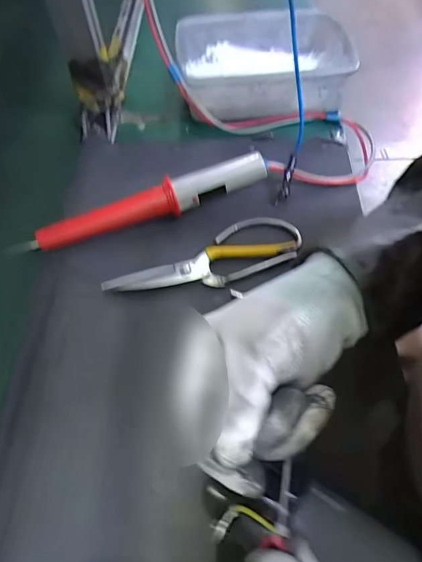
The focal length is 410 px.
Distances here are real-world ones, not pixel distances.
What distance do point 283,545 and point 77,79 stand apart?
52.5 centimetres

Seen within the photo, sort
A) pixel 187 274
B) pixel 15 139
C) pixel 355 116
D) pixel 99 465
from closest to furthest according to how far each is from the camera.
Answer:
pixel 99 465, pixel 187 274, pixel 15 139, pixel 355 116

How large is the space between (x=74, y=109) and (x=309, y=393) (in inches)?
21.82

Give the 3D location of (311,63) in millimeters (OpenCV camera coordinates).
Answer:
(142, -309, 589)

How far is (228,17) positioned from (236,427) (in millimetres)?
571

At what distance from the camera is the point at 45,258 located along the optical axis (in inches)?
16.42

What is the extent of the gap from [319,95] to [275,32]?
0.160 meters

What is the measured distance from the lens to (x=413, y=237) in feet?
0.823

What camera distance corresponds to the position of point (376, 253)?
24.6cm

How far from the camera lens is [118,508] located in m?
0.310

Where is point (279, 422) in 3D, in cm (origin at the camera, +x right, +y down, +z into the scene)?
(3.4, 7.2, 20.6)

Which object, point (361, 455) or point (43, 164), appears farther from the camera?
point (43, 164)

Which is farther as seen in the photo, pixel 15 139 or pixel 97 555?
pixel 15 139

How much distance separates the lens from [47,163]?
2.126ft

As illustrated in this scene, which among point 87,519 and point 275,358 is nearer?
point 275,358

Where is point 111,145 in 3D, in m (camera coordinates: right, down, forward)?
(-0.127, -0.172, 0.532)

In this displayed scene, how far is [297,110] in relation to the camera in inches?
21.25

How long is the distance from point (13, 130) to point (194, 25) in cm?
29.2

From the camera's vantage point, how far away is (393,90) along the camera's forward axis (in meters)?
1.638

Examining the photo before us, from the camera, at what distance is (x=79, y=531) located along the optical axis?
0.298m

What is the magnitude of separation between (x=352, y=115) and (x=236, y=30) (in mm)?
1120

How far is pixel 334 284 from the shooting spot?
0.235m

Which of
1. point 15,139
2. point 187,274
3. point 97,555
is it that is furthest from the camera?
point 15,139
